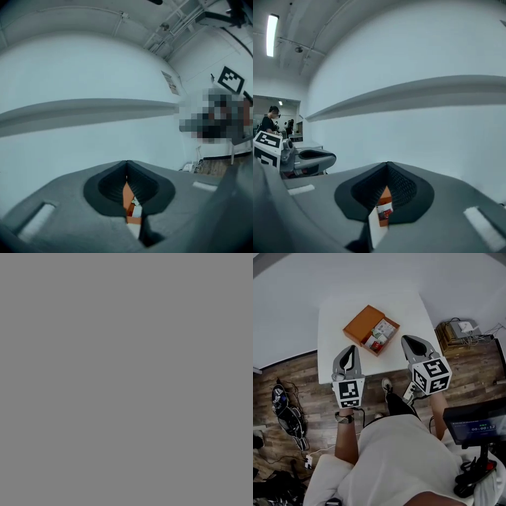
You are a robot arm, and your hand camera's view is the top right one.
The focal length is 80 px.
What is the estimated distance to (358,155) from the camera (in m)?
1.02

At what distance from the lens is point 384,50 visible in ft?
1.85

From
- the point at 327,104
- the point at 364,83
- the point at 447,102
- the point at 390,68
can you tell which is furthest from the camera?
the point at 327,104

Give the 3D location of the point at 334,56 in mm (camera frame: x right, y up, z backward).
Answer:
(-924, 1343, -1212)

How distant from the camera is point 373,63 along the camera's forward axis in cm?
63.8

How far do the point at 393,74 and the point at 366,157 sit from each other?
2.890 feet

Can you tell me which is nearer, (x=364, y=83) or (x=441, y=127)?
(x=441, y=127)

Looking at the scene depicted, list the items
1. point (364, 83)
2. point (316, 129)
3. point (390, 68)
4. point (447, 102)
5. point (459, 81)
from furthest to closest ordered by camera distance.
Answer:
point (316, 129) → point (364, 83) → point (390, 68) → point (447, 102) → point (459, 81)

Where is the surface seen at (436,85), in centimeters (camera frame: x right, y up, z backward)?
(41.6, 30.0, -47.3)

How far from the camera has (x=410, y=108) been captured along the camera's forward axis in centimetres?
62.9

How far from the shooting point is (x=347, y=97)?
2.776 ft

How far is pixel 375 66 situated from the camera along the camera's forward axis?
0.62 m

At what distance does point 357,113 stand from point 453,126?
0.99 m

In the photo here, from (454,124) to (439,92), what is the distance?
10.28 inches

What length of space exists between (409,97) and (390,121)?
0.26 metres

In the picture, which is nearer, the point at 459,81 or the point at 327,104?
the point at 459,81

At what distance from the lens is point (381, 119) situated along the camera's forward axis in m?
0.80

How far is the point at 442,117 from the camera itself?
1.602ft

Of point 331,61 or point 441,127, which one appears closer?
point 441,127

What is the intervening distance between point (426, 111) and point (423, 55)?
1.345ft

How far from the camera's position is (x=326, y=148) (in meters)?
1.64

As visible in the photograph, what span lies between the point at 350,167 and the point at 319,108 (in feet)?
4.00

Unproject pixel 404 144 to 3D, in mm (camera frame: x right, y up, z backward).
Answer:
(212, -156, -673)
